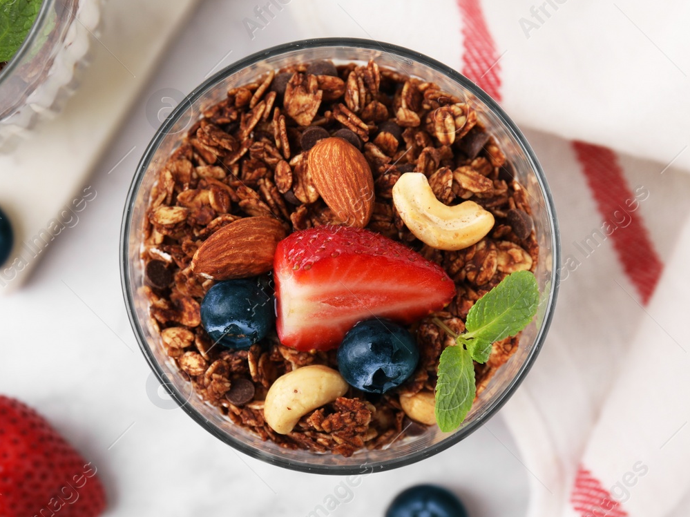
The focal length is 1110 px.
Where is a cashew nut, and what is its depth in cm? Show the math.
Location: (438, 215)
Opposite edges: (391, 190), (483, 237)
Size in the image = √((483 - 391)² + (237 - 190)²) = 103 px
True size ≈ 2.1 cm
Depth = focal length × true size / size in the image = 1110 × 2.1 / 103 = 22.6 cm
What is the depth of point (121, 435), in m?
0.311
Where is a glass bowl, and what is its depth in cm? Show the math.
Location: (340, 54)
Opposite edges: (164, 386), (512, 124)
Size in the image = √((512 - 164)² + (386 - 124)²) = 436 px
True size ≈ 9.8 cm
Depth = focal length × true size / size in the image = 1110 × 9.8 / 436 = 24.9 cm
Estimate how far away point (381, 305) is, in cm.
23.2
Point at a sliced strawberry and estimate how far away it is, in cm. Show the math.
Location: (351, 284)
Opposite edges: (278, 291), (448, 275)
Size in the image = √((448 - 278)² + (291 - 275)²) = 171 px
True size ≈ 3.6 cm
Depth = focal length × true size / size in the image = 1110 × 3.6 / 171 = 23.4 cm
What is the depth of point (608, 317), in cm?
29.4
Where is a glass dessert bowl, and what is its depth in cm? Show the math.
Location: (336, 253)
Opposite edges: (207, 429), (462, 78)
Size in the image = √((462 - 207)² + (429 - 78)²) = 434 px
True size ≈ 9.5 cm
Depth = focal length × true size / size in the image = 1110 × 9.5 / 434 = 24.3 cm
